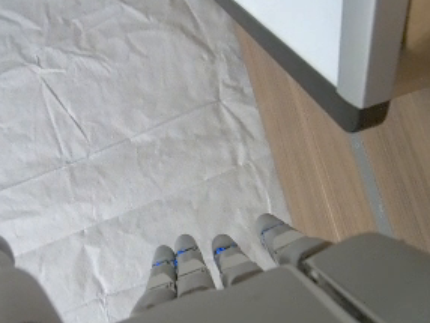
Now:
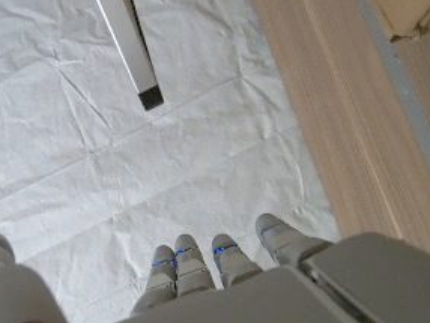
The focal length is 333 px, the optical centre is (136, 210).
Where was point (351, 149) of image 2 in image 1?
[313, 188]
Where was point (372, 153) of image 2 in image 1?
[330, 196]
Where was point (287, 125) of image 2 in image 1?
[261, 154]
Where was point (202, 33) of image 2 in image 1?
[184, 55]
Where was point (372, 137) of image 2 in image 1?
[330, 181]
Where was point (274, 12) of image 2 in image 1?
[253, 44]
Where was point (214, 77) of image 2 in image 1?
[193, 100]
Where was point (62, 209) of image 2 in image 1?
[34, 217]
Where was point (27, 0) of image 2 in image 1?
[15, 4]
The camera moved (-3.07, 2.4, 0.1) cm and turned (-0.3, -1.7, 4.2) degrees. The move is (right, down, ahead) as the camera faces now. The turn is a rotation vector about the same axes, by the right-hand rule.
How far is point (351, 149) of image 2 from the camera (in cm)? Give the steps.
Match in image 1: (313, 188)
Lens distortion: small, but non-square pixels can throw off triangulation
Depth ≈ 39.8 cm
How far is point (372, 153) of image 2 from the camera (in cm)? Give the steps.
Match in image 1: (330, 196)
Lens distortion: small, but non-square pixels can throw off triangulation
Depth ≈ 35.5 cm
